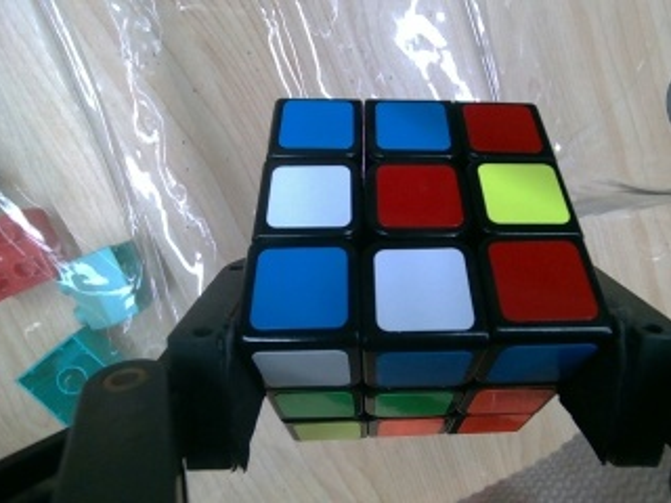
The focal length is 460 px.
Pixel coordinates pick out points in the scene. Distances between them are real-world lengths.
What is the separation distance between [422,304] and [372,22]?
19.7cm

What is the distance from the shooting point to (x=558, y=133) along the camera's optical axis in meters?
0.243

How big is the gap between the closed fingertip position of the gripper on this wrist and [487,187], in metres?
0.037

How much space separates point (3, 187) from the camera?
21.8cm

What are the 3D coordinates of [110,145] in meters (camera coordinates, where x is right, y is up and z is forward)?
(-0.105, 0.050, 0.220)

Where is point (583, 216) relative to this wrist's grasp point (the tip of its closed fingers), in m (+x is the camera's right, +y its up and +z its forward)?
(0.126, 0.026, 0.140)

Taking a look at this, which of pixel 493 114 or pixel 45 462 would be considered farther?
pixel 493 114

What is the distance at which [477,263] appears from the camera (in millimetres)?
74

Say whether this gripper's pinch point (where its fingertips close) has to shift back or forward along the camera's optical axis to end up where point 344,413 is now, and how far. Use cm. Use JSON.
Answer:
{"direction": "back", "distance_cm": 2.2}

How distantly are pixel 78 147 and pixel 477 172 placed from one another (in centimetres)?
20.1

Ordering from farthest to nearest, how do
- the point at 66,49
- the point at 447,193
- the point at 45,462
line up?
the point at 66,49, the point at 447,193, the point at 45,462

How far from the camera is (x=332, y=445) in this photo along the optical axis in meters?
0.255

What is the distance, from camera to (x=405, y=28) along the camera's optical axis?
22.7 cm

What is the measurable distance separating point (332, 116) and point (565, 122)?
0.659 feet

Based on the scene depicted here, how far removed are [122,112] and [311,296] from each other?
0.189 metres

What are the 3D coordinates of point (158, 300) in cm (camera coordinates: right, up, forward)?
(-8.8, -2.5, 23.3)

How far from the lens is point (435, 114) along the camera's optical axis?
92mm

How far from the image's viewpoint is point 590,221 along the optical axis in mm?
252

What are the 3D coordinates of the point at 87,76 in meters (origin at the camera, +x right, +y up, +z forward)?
(-0.113, 0.080, 0.215)

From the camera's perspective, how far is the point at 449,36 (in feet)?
0.752

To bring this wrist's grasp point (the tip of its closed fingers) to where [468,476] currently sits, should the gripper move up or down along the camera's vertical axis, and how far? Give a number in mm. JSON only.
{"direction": "down", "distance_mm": 128}

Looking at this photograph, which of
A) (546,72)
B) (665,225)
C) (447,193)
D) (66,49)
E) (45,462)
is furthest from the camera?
(665,225)

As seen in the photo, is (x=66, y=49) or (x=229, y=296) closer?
(x=229, y=296)

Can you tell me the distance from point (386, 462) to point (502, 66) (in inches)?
8.97

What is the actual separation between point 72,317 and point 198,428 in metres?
0.192

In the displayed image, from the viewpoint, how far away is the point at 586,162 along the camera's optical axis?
9.71 inches
